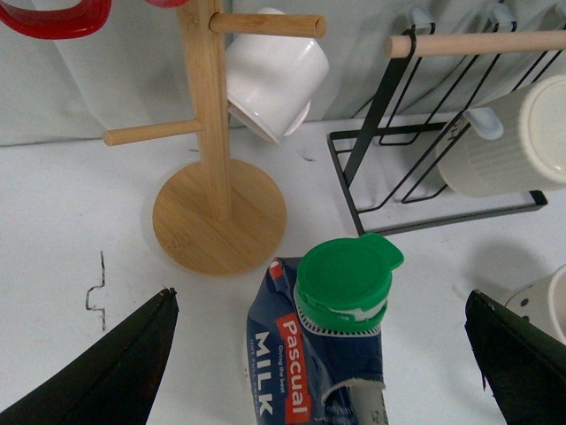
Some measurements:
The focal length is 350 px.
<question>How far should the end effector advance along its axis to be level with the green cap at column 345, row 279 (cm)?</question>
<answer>0.9 cm</answer>
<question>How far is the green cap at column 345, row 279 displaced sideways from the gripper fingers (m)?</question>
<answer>right by 0.011 m</answer>
